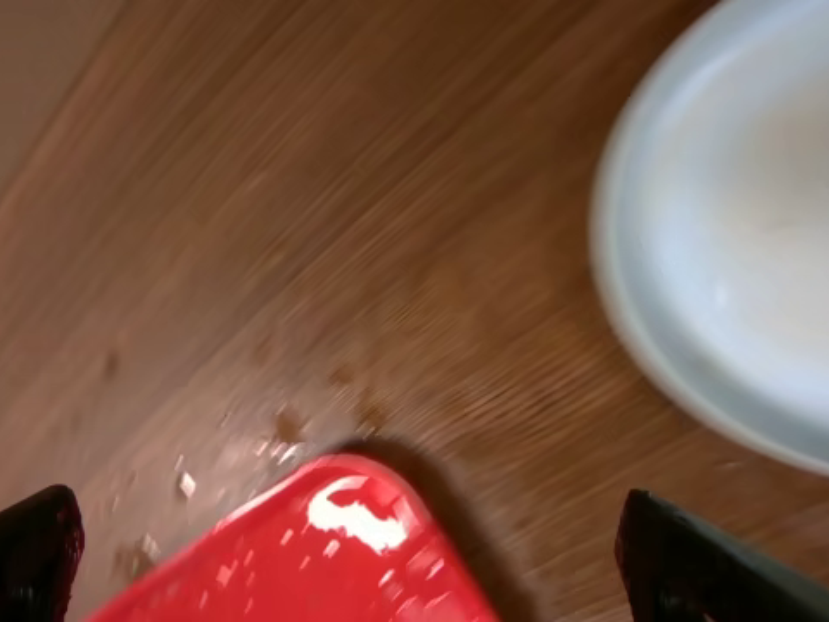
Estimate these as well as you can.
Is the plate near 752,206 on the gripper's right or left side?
right
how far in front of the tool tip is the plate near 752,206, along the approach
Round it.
6 in
